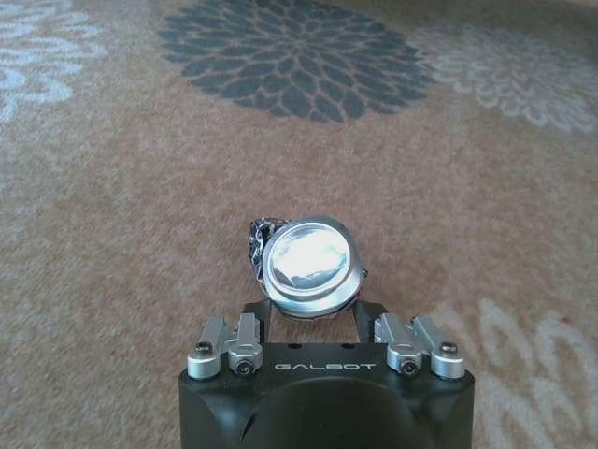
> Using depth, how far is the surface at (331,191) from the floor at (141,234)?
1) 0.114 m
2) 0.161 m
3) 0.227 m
2) 0.161 m
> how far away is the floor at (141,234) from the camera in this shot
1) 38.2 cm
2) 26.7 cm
2) 26.7 cm
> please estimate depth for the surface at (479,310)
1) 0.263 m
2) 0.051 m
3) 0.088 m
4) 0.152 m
1) 0.263 m
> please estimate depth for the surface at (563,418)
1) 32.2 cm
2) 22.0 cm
2) 22.0 cm
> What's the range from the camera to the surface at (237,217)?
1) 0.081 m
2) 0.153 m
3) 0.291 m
3) 0.291 m
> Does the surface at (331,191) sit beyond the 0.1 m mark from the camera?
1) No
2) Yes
2) Yes
